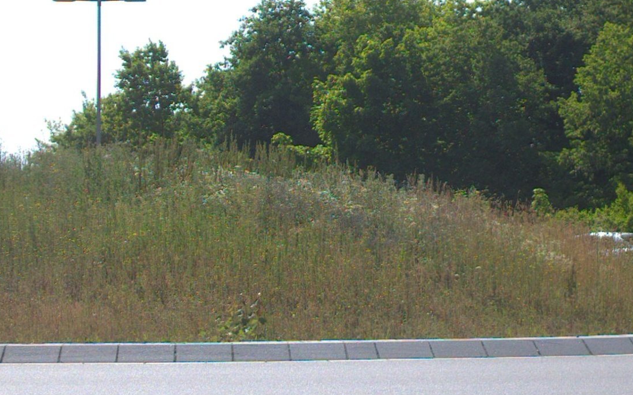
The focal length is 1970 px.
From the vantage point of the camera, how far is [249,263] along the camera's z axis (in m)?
24.8

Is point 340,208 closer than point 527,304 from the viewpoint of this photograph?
No

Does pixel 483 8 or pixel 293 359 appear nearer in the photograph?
pixel 293 359

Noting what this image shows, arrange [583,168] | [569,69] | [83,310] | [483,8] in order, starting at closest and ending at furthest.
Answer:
[83,310]
[583,168]
[569,69]
[483,8]

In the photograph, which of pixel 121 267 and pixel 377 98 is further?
pixel 377 98

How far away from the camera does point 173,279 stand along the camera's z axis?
24100mm

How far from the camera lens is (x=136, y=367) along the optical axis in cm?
1716

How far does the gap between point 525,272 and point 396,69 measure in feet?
151

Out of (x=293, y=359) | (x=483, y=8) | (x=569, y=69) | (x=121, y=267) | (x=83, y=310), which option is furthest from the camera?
(x=483, y=8)

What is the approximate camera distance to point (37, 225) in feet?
89.1

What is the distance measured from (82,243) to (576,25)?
4883 centimetres

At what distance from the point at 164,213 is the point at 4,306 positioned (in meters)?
3.54

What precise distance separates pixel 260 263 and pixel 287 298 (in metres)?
0.91

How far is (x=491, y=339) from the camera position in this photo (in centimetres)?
1880

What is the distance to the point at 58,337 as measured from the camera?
21.9 meters

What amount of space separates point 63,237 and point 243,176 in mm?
3707

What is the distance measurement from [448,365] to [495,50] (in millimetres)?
54331

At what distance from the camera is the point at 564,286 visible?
24.4 metres

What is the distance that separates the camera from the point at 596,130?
67.5m

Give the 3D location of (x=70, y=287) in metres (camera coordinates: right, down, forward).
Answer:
(-3.03, 1.11, 24.33)

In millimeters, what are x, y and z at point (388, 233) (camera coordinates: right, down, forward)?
(922, 457, 25264)

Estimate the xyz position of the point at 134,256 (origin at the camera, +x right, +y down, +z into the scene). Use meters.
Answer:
(-2.28, 0.73, 24.77)

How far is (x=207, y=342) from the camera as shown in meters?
18.9
